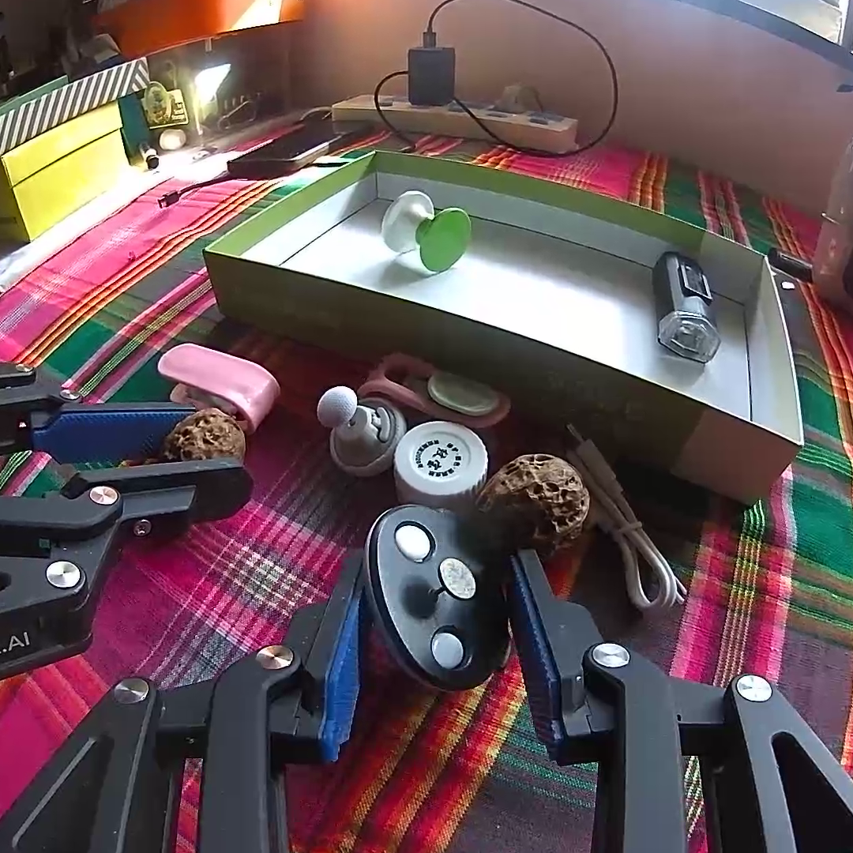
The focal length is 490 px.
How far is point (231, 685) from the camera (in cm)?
6.8
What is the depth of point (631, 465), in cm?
15.9
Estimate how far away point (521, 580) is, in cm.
10.5
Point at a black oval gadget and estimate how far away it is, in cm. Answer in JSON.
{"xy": [437, 598], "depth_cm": 10.6}
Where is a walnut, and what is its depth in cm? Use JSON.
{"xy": [538, 498], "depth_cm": 12.0}
